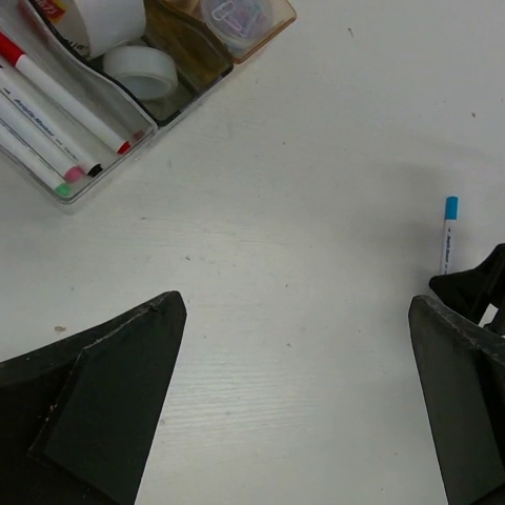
The red-capped white marker seen at (13,53) sits 29 centimeters from the gripper's fingertips.
In the photo, the white roll seen at (94,25) is found to the left of the gripper.
Measured along the approach axis, the fingertips are short of the blue-capped marker seen at (451,202) by 29 centimeters.
The blue-capped marker seen at (451,202) lies to the gripper's right.
